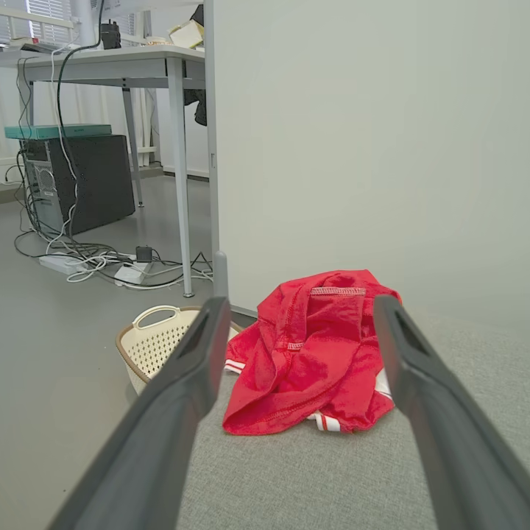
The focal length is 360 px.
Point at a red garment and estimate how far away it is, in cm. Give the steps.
Position in the image: (305, 358)
Endpoints: (311, 276), (311, 418)
Apparent size = 418 - 276 = 142 px
Actual size ~ 13.2 cm
Distance from the camera = focal length * actual size / apparent size = 360 * 13.2 / 142 = 33.5 cm
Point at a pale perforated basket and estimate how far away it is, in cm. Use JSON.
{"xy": [148, 343], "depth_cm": 79.4}
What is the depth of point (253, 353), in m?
0.364
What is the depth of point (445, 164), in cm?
72.0
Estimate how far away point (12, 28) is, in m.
1.915
